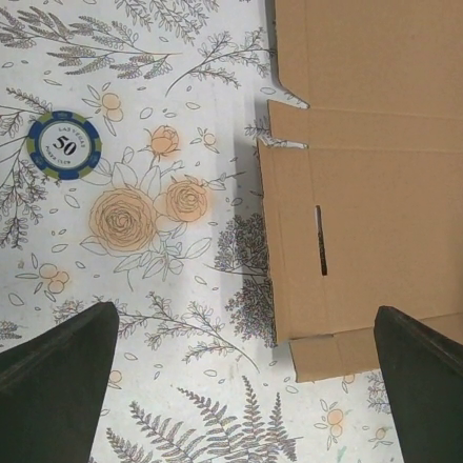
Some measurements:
[request] Placing a thin print of this photo face up on a lightbox and looking down, which side would the box at (424, 223) appear on: right or left?
[reply] right
[request] Want the small poker chip at (61, 139) farther from the image centre? Push it from which side, left or right?
[reply] right
[request] Placing a thin print of this photo face down on a lightbox and looking down through the paper, which side would the small poker chip at (61, 139) appear on: right or left?
[reply] right
